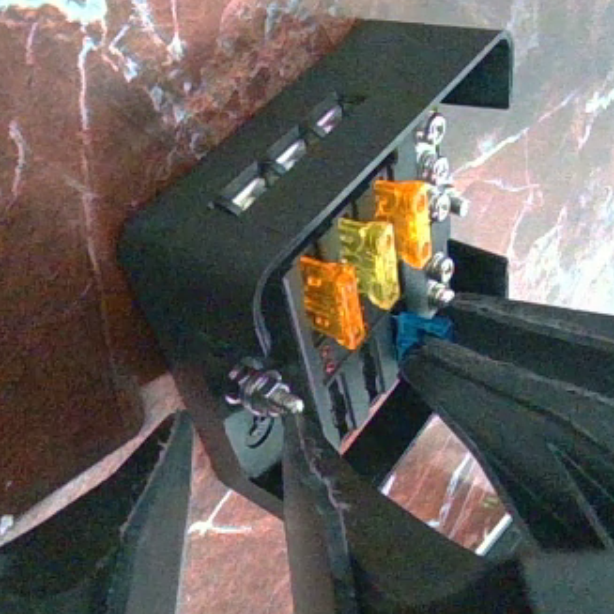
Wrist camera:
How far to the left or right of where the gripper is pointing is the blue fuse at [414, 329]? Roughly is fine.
Roughly 2 inches right for the blue fuse at [414, 329].
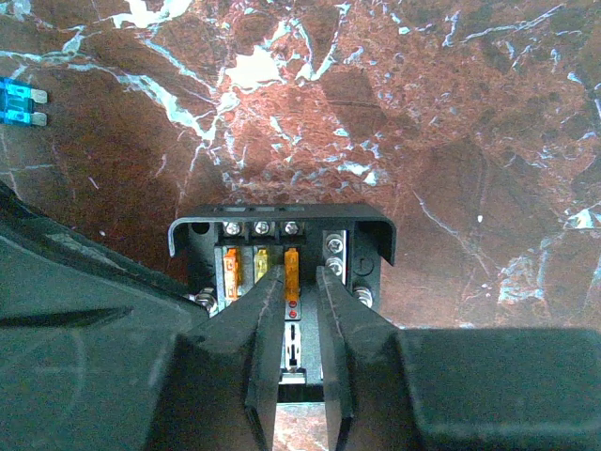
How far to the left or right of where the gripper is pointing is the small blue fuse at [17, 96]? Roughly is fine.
Roughly 4 inches left for the small blue fuse at [17, 96].
